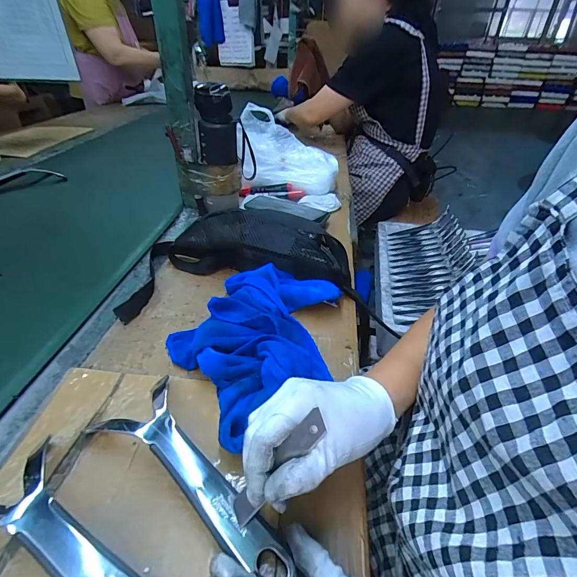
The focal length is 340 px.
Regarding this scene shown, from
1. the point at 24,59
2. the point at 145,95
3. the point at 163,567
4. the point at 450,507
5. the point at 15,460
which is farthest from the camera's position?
the point at 145,95

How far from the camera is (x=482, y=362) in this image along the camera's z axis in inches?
7.88

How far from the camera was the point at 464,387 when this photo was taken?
0.206 meters

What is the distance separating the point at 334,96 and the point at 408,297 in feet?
2.229

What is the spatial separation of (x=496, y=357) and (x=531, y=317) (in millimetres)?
29

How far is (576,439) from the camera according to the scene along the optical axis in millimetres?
145

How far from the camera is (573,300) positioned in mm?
173

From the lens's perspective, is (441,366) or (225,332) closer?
(441,366)

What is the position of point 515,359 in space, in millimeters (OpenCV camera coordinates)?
(125, 39, 188)

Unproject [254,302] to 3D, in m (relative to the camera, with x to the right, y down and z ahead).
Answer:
(-0.044, 0.018, 0.440)

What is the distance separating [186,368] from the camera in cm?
39.3

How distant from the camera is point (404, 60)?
1.005 meters

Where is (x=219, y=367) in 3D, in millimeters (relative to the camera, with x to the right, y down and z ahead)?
(-72, 82, 356)

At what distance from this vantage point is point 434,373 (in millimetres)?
248

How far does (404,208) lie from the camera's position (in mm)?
1238

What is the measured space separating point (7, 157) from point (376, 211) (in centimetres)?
113.8

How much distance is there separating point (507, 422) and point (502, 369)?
0.029 metres

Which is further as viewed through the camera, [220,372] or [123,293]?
[123,293]

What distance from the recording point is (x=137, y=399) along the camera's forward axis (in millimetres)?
359

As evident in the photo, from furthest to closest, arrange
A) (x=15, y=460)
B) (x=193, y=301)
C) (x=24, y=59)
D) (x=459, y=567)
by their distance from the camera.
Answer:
(x=24, y=59) > (x=193, y=301) > (x=15, y=460) > (x=459, y=567)

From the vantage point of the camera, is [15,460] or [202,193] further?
[202,193]

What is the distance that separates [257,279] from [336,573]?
1.060 feet

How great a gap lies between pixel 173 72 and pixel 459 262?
0.779m
